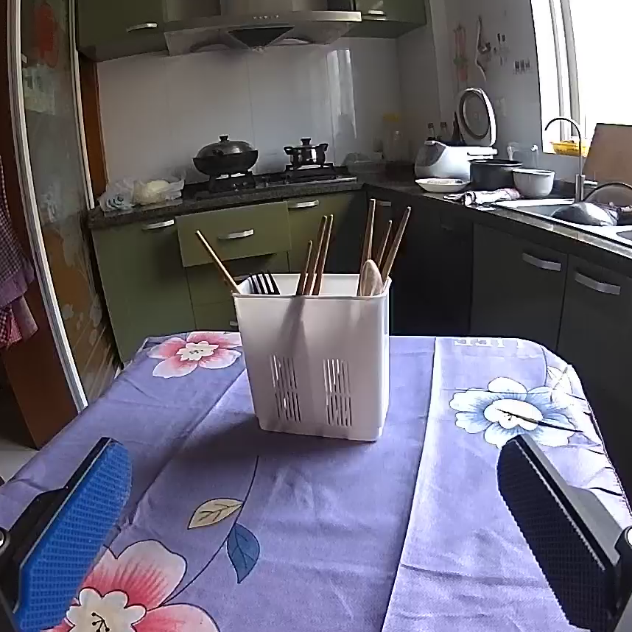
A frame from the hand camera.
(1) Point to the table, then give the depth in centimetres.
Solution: (313,534), 34.6cm
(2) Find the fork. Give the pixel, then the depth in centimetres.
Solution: (265,281), 46.9cm
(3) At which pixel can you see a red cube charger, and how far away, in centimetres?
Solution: red cube charger not found
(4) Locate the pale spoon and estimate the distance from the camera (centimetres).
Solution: (370,276), 39.9cm
